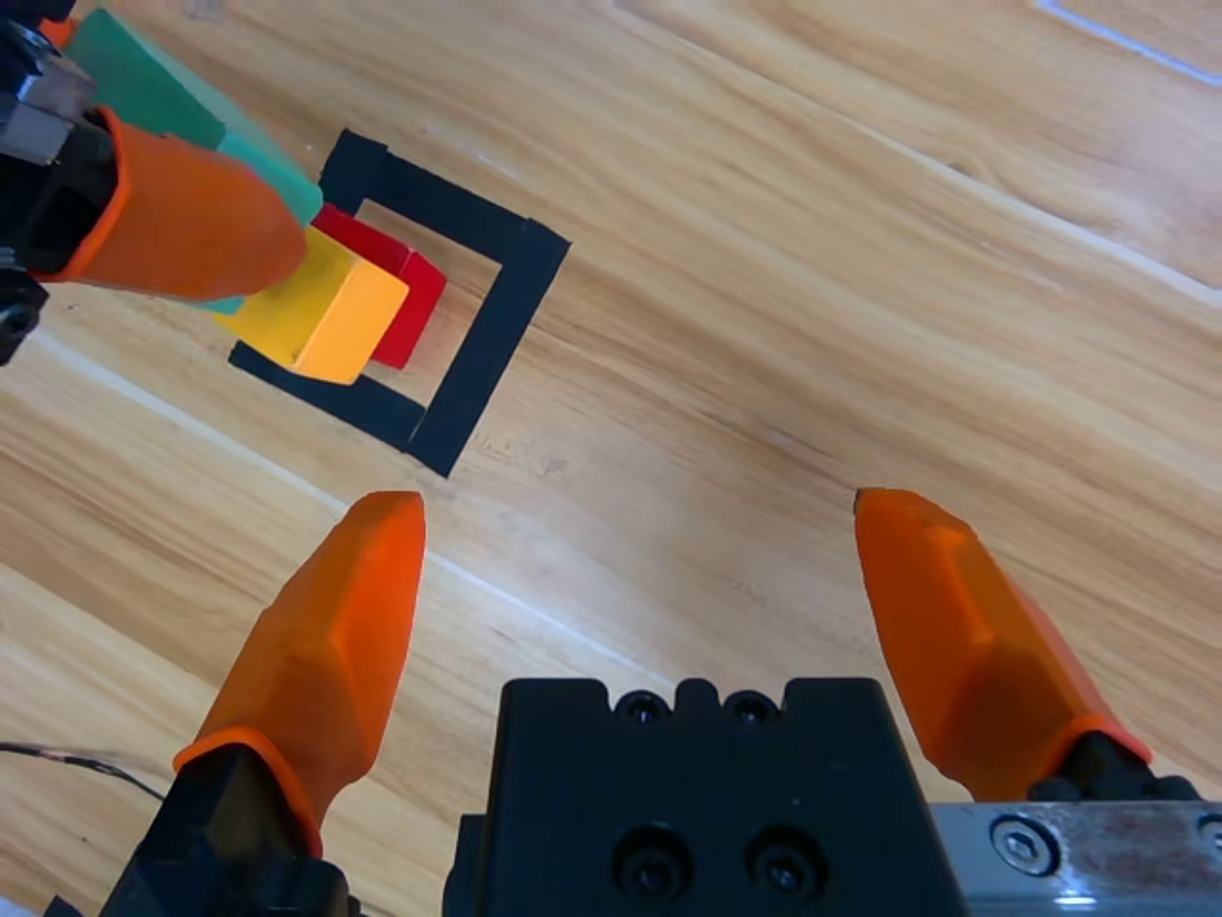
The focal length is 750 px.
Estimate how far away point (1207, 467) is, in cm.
26.5
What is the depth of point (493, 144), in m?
0.288
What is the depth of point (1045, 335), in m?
0.270
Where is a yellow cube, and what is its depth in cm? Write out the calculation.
Position in the image: (319, 323)
Edge pixels: (278, 362), (346, 249)
Span in pixels = √((346 - 278)² + (362 - 249)²) = 132 px
Physical span ≈ 3.8 cm
Depth = focal length · physical span / span in pixels = 750 · 3.8 / 132 = 21.6 cm
